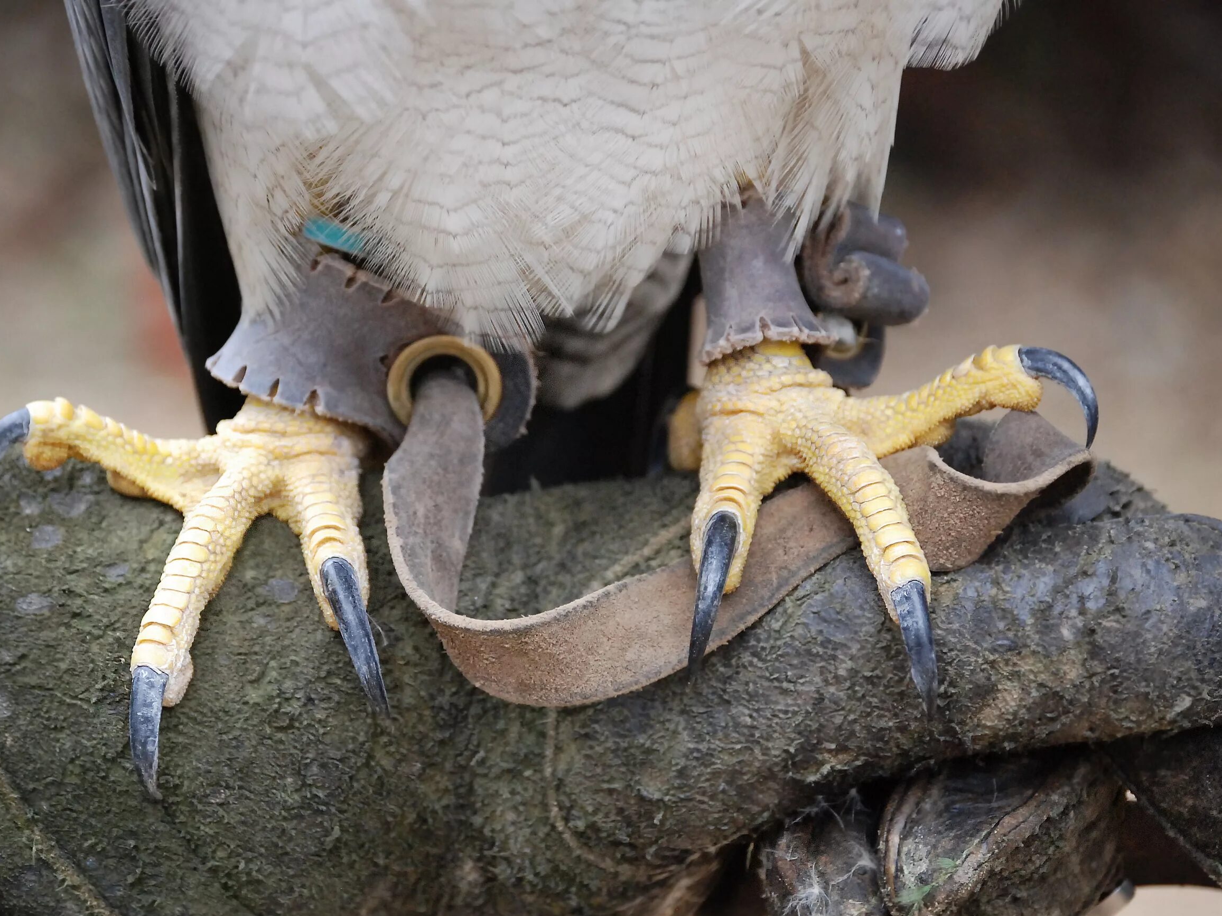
the metal ring near 442,349 z-depth - 0.198 m
depth to the spot at pixel 282,844 - 0.173 m
the spot at pixel 861,544 z-depth - 0.169 m
depth at the spot at pixel 512,752 - 0.180 m
the spot at pixel 431,714 distance to camera - 0.180 m
the metal ring near 442,349 to the spot at pixel 861,544 straight line - 0.057 m
the spot at pixel 512,752 ↔ the spot at pixel 431,714 distance - 0.010 m
